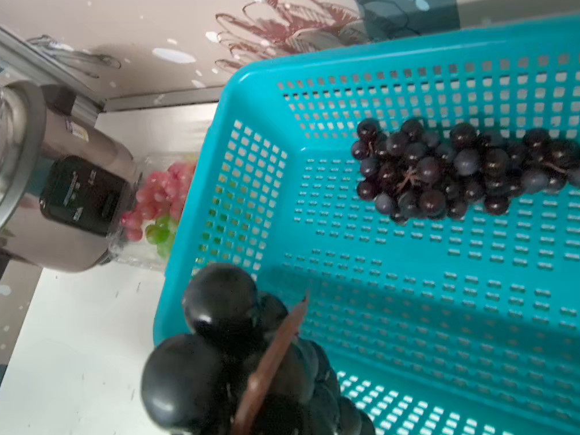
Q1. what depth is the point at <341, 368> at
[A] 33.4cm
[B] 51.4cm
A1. [A] 33.4cm

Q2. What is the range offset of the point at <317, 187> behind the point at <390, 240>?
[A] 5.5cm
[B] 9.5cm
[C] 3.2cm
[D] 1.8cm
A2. [A] 5.5cm

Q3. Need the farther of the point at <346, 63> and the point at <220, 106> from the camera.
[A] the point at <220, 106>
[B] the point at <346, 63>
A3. [A] the point at <220, 106>

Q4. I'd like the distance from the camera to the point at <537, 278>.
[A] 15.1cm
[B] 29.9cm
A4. [B] 29.9cm

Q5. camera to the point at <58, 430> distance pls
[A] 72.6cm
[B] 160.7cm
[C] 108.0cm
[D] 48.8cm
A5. [D] 48.8cm

